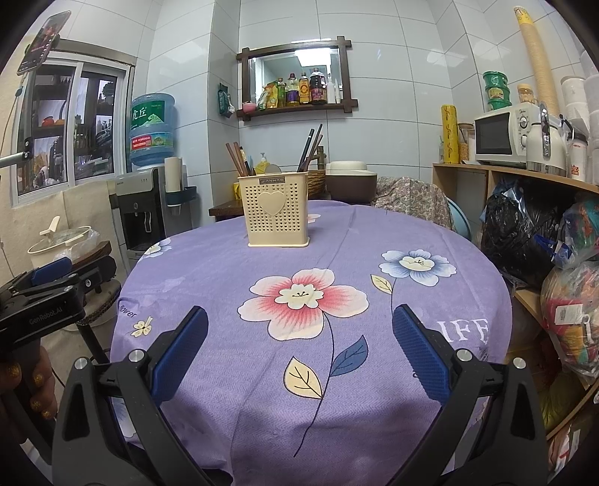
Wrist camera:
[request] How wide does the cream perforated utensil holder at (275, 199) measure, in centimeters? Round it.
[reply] Best guess: 13cm.
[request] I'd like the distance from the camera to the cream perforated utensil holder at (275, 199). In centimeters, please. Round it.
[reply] Depth: 46cm.
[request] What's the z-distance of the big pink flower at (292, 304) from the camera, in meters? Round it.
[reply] It's roughly 0.29m from the lens.
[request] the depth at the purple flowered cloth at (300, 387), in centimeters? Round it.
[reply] 17cm or so.
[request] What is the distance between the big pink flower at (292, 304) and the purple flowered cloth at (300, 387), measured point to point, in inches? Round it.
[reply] It's about 5in.
